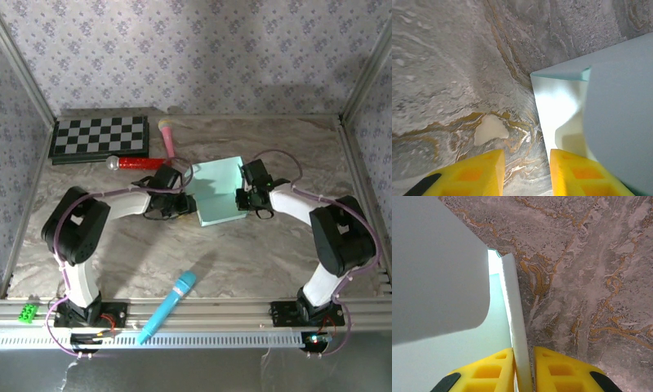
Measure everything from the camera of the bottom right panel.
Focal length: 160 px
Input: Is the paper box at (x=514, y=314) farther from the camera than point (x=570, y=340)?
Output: No.
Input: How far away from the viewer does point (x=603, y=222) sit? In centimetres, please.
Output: Roughly 10.7 centimetres.
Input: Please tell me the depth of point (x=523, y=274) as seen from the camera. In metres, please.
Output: Roughly 0.117 metres.
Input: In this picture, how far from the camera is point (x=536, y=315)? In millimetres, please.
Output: Roughly 115 millimetres.
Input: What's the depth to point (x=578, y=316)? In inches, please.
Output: Roughly 4.3 inches.
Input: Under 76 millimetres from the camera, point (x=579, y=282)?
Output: No.
